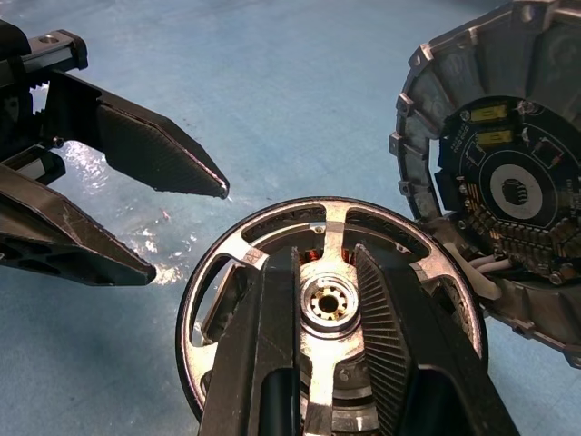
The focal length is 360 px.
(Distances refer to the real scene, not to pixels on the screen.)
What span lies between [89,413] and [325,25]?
41.2 centimetres

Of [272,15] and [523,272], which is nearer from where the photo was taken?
[523,272]

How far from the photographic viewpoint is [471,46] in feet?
0.289

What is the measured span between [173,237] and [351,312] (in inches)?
5.01

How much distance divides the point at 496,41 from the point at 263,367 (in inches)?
3.42

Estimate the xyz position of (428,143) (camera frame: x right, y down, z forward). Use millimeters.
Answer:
(48, -25, 121)

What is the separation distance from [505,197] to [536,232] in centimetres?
1.3

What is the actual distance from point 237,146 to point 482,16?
0.609 ft

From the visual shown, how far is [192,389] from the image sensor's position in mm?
90

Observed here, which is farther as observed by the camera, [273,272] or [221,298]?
[221,298]

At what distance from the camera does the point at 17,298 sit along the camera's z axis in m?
0.173

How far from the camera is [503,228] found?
0.355ft

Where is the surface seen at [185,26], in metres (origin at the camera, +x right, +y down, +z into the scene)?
(-0.114, -0.217, 0.405)

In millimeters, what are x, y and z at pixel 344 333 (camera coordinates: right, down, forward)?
(16, 31, 97)

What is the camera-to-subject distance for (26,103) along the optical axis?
0.133m

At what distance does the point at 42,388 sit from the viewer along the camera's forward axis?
0.144 meters

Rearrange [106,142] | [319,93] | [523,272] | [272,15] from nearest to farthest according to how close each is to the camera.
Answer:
[523,272], [106,142], [319,93], [272,15]

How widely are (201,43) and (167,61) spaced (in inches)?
1.93

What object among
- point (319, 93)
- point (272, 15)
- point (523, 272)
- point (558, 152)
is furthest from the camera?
point (272, 15)

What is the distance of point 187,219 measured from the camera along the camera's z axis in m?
0.205

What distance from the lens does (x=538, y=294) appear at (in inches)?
3.96

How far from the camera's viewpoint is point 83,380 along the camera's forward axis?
5.76 inches

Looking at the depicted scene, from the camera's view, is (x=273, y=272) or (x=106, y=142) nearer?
(x=273, y=272)
